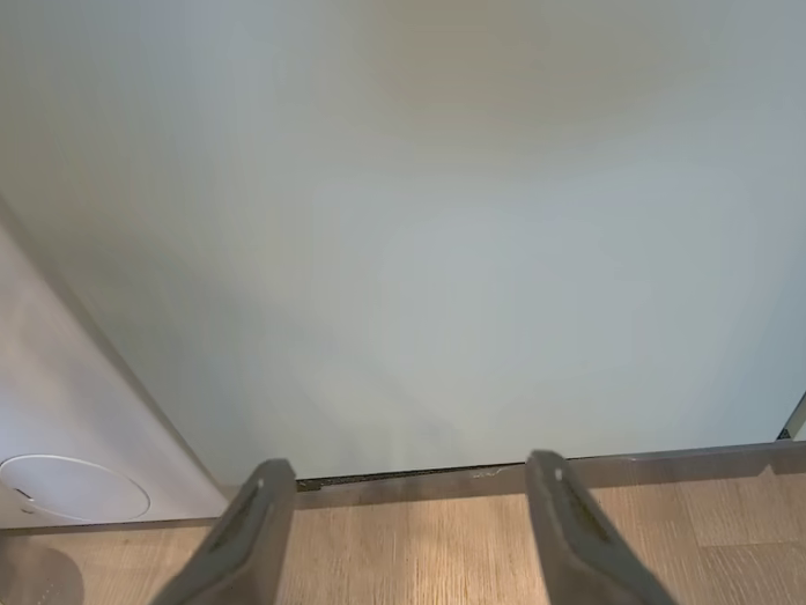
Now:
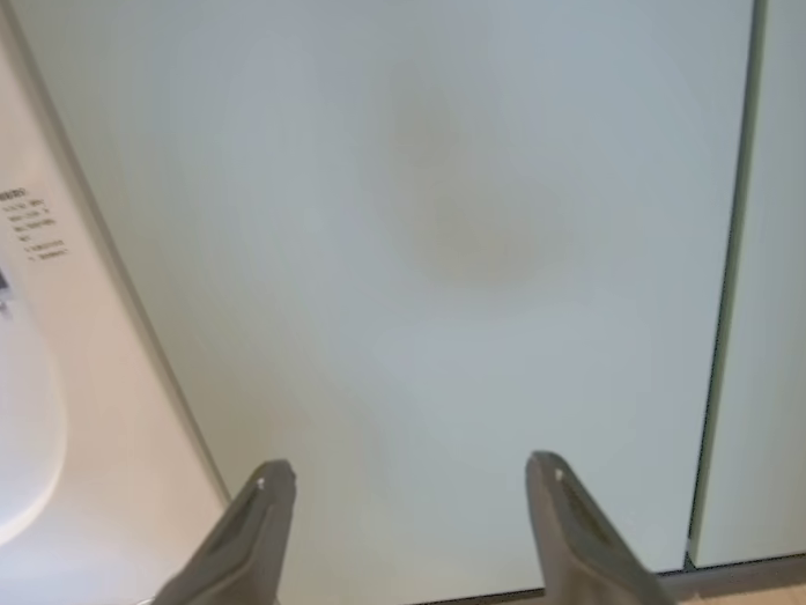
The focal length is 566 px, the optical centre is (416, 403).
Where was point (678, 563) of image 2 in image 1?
[770, 437]
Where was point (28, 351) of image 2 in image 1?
out of view
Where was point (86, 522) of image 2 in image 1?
out of view
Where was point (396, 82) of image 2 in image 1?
out of view
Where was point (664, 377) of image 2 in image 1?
out of view
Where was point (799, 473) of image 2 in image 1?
out of view
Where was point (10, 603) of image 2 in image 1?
out of view
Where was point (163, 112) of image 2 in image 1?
out of view
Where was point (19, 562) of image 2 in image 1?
out of view
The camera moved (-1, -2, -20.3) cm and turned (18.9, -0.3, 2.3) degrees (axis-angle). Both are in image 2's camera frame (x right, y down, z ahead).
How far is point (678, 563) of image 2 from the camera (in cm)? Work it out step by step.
Match in image 1: (770, 437)
Lens distortion: small
Corrected for the turn = (770, 437) rotated by (-18.9, 0.3, -2.3) degrees = (806, 620)
Parallax in x = 806 - 678 = 128 px
Pixels from centre = 806 - 416 = 390 px
Depth = (focal length * move right - pixels from centre * move ahead) / parallax = (566 * (-1) - 390 * (-20.3)) / 128 = (-566 - (-7917)) / 128 = 7351 / 128 = 57.4 cm
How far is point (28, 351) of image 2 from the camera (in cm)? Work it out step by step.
Match in image 1: out of view, so can't triangulate
Estimated depth ≈ 43.3 cm
